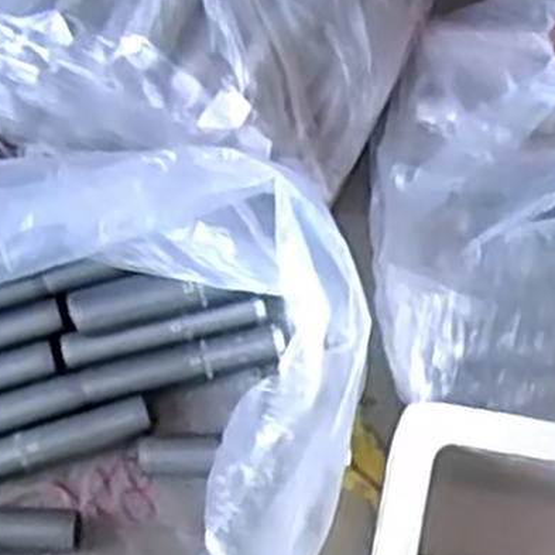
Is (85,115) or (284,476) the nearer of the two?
(284,476)

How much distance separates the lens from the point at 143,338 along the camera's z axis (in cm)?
72.3

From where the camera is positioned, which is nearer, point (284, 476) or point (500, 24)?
point (284, 476)

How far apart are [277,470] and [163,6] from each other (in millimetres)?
279

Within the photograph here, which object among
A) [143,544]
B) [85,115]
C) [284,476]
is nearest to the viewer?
[284,476]

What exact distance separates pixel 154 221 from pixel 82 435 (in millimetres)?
145

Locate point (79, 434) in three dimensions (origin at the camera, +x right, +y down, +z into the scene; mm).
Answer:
(-122, 98, 707)

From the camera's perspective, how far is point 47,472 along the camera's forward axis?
70.5 cm

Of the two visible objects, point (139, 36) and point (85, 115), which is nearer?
point (139, 36)

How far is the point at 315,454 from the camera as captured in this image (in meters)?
0.64

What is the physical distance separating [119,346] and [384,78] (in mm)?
244

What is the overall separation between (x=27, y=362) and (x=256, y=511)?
190mm

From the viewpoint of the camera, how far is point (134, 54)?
2.213 ft

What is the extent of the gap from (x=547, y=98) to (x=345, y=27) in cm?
14.1

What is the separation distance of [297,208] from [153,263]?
10.3cm

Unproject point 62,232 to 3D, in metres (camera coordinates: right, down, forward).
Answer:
(-0.126, -0.026, 0.678)

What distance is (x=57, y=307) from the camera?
73.0 centimetres

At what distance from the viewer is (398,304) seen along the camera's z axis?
672 millimetres

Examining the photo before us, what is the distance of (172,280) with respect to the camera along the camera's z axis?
0.72 meters

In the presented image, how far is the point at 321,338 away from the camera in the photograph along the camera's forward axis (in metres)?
0.67

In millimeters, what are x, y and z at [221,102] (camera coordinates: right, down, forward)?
(-33, -106, 686)

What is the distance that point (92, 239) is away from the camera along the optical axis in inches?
26.23

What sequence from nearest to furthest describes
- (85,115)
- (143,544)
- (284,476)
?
(284,476)
(143,544)
(85,115)
